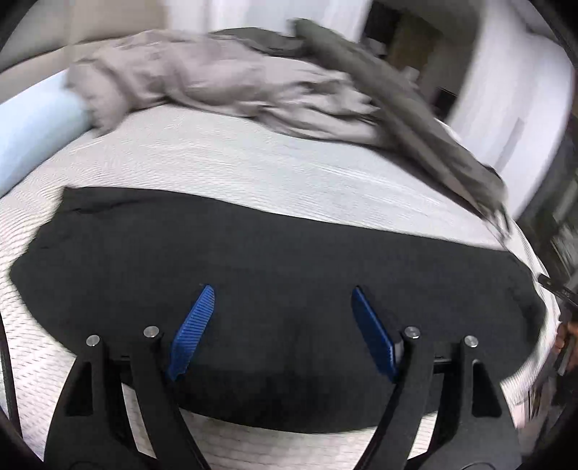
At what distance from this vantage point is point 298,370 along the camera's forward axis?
6.58 inches

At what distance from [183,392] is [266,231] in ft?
0.655

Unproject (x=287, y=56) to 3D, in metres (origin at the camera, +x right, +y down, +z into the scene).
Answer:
(0.013, -0.704, 0.689)

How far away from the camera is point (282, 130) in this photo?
55.8cm

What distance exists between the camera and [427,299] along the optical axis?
0.837 ft

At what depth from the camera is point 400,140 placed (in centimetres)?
60.7

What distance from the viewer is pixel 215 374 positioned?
5.80 inches

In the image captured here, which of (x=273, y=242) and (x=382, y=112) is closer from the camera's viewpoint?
(x=273, y=242)

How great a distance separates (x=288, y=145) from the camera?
1.663ft

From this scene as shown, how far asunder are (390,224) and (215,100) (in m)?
0.532

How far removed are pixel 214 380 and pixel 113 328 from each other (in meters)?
0.106

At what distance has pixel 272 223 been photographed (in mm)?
283

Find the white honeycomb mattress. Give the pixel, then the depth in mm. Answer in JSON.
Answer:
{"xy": [252, 159], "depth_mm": 419}

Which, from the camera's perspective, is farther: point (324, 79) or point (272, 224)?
point (324, 79)

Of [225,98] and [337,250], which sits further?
[225,98]

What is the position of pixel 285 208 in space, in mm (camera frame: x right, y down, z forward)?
(3, -37, 347)

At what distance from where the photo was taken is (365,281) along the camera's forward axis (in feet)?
0.840

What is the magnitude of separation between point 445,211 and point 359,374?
0.588 metres

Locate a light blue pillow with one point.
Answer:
[33, 126]
